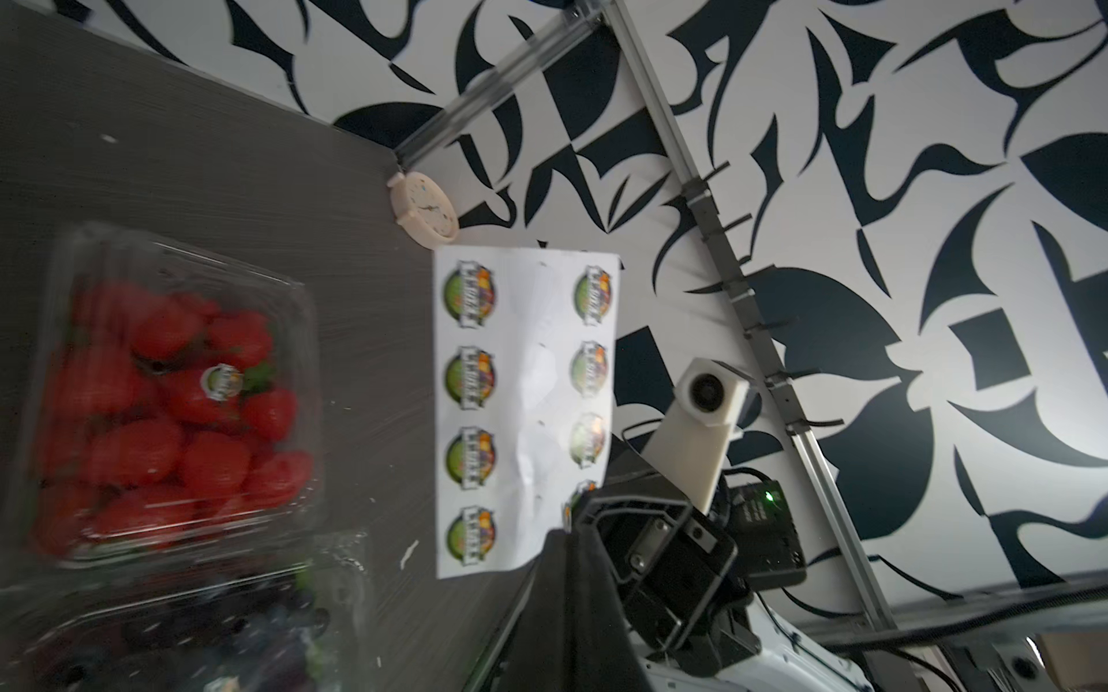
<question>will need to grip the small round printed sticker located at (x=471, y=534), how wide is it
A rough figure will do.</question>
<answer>Approx. 2 centimetres</answer>
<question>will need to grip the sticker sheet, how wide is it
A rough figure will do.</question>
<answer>Approx. 7 centimetres</answer>
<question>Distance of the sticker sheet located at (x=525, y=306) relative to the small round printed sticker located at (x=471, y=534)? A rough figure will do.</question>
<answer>Approx. 8 centimetres</answer>
